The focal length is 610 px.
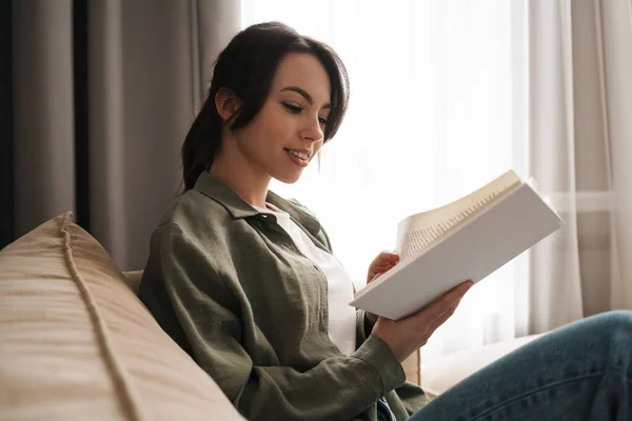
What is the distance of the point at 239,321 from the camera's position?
81cm

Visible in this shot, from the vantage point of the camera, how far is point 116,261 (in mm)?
1390

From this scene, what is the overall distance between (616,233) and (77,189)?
5.57 ft

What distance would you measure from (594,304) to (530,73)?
83 centimetres

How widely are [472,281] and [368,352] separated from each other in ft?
0.56

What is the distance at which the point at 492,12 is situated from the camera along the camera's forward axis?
1953 millimetres

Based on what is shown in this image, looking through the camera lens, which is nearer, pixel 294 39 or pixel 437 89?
pixel 294 39

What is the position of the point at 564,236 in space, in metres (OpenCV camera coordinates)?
(0.83, 0.09, 2.03)

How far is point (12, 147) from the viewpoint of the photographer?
4.43 ft

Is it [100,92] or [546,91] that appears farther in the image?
[546,91]

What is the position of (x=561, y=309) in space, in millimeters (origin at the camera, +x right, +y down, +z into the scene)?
(822, 333, 2031)

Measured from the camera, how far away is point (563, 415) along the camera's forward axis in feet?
1.97

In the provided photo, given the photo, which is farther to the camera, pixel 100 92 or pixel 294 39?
pixel 100 92

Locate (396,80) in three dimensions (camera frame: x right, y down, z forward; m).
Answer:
(0.24, -0.39, 1.83)

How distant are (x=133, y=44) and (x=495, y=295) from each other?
1.34 meters

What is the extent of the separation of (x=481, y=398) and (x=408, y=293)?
0.17m

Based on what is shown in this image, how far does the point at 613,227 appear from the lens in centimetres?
204

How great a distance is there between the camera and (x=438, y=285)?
2.52ft

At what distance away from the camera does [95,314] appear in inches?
23.2

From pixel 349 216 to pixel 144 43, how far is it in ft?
2.37

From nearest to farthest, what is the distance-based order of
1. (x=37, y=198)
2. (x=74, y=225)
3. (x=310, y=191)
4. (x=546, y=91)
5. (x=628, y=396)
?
(x=628, y=396), (x=74, y=225), (x=37, y=198), (x=310, y=191), (x=546, y=91)

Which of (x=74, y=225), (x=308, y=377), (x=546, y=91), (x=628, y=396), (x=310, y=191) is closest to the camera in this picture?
(x=628, y=396)

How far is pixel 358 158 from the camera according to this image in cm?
178
